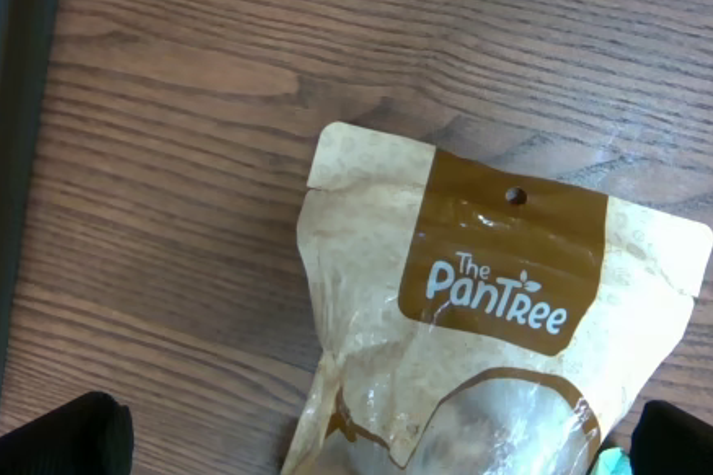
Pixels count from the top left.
Input: How far is it from the fingertips to the brown PanTree pouch? A rough figure will do.
Output: About 100 millimetres.
